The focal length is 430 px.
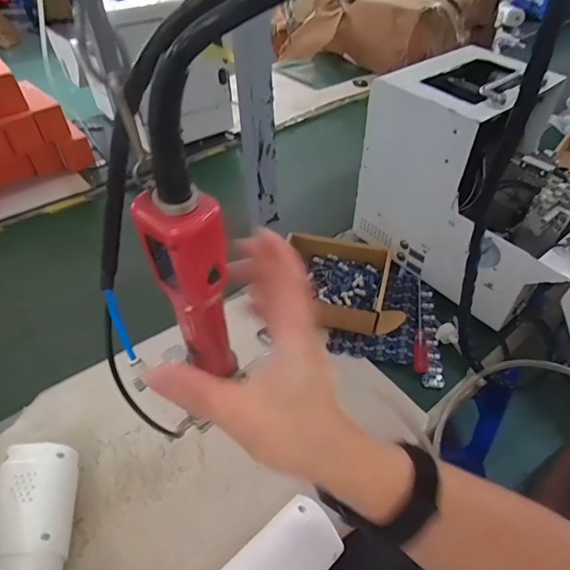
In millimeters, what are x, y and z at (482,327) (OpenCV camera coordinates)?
(295, 63, 623)

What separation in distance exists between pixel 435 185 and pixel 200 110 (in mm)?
598

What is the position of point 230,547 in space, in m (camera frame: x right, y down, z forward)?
(-0.056, 0.273, 0.441)

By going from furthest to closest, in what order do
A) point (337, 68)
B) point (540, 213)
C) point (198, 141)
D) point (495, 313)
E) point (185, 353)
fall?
point (337, 68), point (198, 141), point (495, 313), point (540, 213), point (185, 353)

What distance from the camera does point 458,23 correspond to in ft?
3.758

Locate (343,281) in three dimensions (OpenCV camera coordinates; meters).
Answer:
(0.088, -0.005, 0.642)

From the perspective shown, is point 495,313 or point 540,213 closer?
point 540,213

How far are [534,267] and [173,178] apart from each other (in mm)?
482

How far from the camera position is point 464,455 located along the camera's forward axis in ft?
3.932

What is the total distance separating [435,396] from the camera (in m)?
0.551

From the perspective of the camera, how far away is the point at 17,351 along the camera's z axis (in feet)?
2.444

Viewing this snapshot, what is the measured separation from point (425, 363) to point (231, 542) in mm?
321

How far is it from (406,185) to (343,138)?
80.3 cm

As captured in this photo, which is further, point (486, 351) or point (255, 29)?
point (486, 351)

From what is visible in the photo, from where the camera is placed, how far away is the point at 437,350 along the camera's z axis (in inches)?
23.26

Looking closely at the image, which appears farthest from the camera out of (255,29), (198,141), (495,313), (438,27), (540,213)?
(438,27)

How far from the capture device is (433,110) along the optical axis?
523 millimetres

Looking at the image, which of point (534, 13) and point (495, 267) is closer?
point (495, 267)

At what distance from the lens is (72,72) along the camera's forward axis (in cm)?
118.7

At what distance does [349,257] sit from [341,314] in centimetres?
12.2

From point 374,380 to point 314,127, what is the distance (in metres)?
1.007

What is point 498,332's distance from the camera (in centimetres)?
61.3

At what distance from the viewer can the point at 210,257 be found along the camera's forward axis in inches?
9.33
